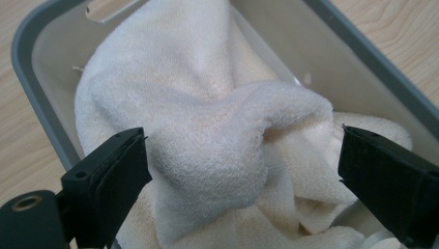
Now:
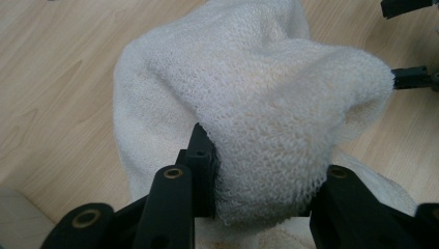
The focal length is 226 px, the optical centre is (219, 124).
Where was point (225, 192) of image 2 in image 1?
moved
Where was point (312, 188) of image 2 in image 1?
moved
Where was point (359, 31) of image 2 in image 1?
out of view
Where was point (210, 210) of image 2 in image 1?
moved
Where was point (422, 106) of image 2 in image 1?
out of view
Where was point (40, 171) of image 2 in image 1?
out of view
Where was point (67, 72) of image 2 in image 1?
out of view
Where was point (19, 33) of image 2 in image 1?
out of view
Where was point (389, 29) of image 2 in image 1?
out of view
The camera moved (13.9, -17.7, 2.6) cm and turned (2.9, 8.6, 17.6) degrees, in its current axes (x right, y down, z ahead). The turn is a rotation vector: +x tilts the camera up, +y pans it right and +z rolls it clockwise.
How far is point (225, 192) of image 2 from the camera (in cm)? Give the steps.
In image 1: it moved, so can't triangulate
Depth by eye ≈ 8.0 cm
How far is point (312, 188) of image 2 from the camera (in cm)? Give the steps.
In image 1: it moved, so can't triangulate
Depth by eye ≈ 7.0 cm
